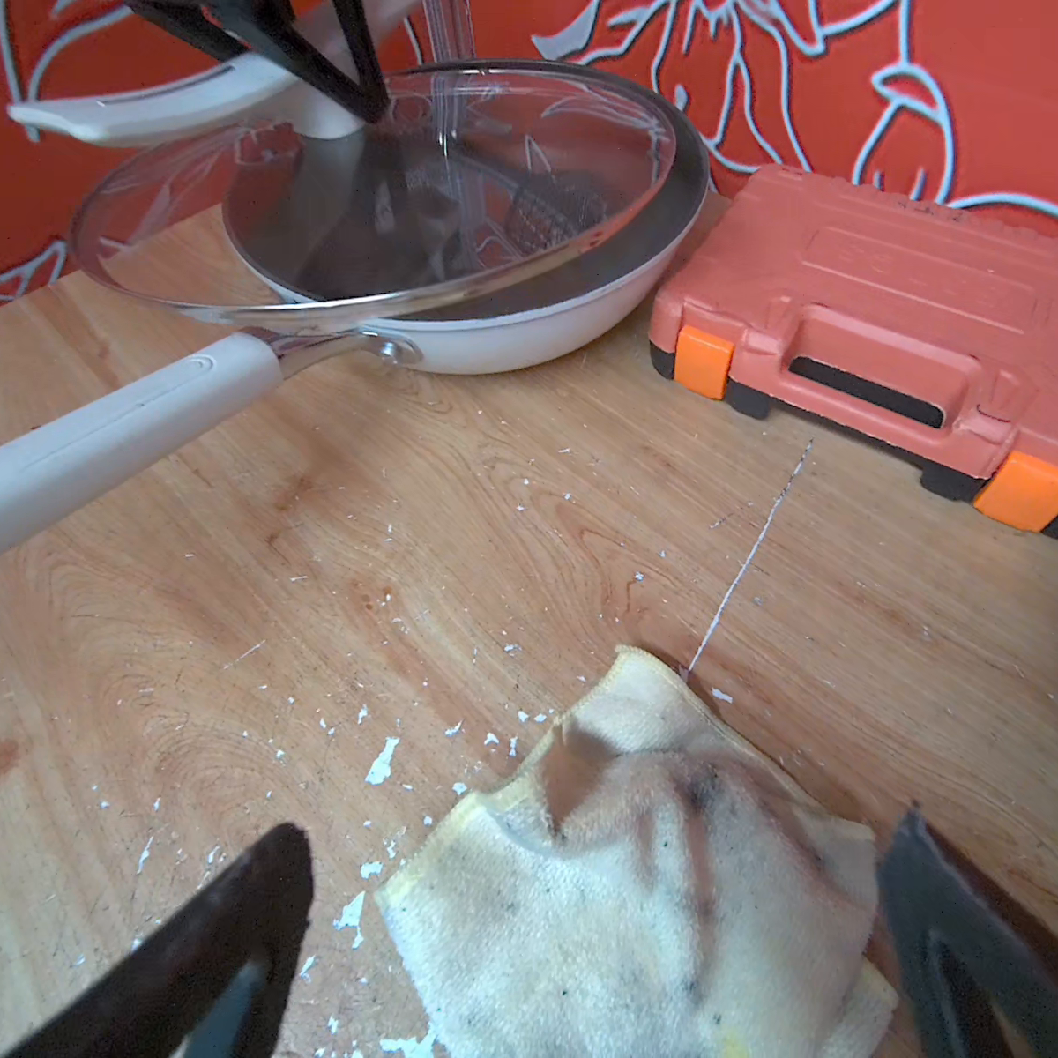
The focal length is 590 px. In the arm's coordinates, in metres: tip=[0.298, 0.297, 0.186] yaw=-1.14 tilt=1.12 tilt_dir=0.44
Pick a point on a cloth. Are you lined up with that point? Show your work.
Cloth: pixel (632, 905)
Where the gripper would land, going straight down: (606, 938)
Offset right in the image ≈ 0.010 m
Offset up in the image ≈ 0.010 m
Image right, in the arm's axes = (cos(yaw), sin(yaw)) = (cos(-1.14), sin(-1.14)) = (0.418, -0.909)
Image up, in the arm's axes = (-sin(yaw), cos(yaw)) = (0.909, 0.418)
Move = offset right · image right + offset up · image up = 0.010 · (0.418, -0.909) + 0.010 · (0.909, 0.418) = (0.013, -0.005) m
New position = tip + move = (0.298, 0.297) + (0.013, -0.005) = (0.311, 0.292) m
Length of the move = √(0.013² + (-0.005)²) = 0.014 m
Lined up (within 0.02 m)? 0.014 < 0.02, so yes
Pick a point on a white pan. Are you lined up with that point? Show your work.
White pan: pixel (509, 317)
Where the gripper would land, going straight down: (606, 938)
Offset right in the image ≈ -0.052 m
Offset up in the image ≈ 0.248 m
Image right, in the arm's axes = (cos(yaw), sin(yaw)) = (cos(-1.14), sin(-1.14)) = (0.418, -0.909)
Image up, in the arm's axes = (-sin(yaw), cos(yaw)) = (0.909, 0.418)
Move = offset right · image right + offset up · image up = -0.052 · (0.418, -0.909) + 0.248 · (0.909, 0.418) = (0.204, 0.151) m
New position = tip + move = (0.298, 0.297) + (0.204, 0.151) = (0.502, 0.448) m
Length of the move = √(0.204² + 0.151²) = 0.254 m
Lined up (within 0.02 m)? 0.254 ≥ 0.02, so no
